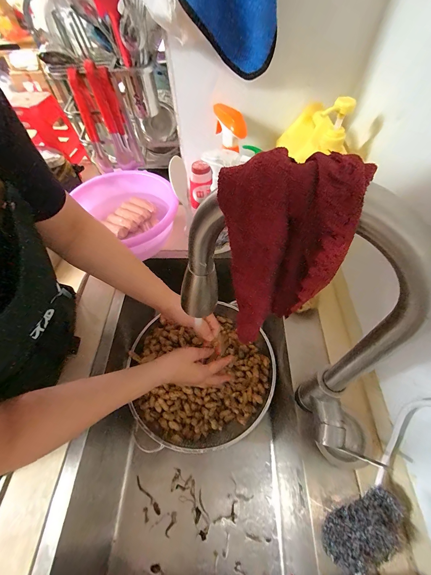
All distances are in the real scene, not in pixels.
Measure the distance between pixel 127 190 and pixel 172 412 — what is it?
0.565 meters

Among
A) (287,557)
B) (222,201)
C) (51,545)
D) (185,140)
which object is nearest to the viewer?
(222,201)

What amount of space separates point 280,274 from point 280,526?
1.839ft

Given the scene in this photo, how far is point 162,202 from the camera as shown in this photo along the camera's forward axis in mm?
654

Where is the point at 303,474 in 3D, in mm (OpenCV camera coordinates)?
(139, 297, 390)

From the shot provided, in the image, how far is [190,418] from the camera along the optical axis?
549mm

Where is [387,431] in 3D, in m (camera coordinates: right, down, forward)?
(0.257, 0.216, 0.367)

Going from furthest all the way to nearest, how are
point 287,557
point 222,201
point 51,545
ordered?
point 287,557
point 51,545
point 222,201

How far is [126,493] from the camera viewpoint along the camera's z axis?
20.64 inches

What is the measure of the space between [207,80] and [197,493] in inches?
33.04

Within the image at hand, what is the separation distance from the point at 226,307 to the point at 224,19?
0.525 m

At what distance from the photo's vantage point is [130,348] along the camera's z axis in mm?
590

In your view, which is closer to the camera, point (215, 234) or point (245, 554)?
point (215, 234)

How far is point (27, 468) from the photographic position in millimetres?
383

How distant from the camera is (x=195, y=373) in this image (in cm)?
40.7

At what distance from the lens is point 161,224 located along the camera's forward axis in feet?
1.813

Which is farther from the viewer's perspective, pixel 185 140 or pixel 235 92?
pixel 185 140

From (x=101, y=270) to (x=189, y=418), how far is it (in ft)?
1.217

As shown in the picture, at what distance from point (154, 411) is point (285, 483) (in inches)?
12.10

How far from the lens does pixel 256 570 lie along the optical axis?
1.477ft

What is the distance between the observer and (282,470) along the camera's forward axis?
0.517 metres

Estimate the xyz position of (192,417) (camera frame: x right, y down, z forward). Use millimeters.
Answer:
(-53, 292, 552)

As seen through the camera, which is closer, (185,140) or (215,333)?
(215,333)
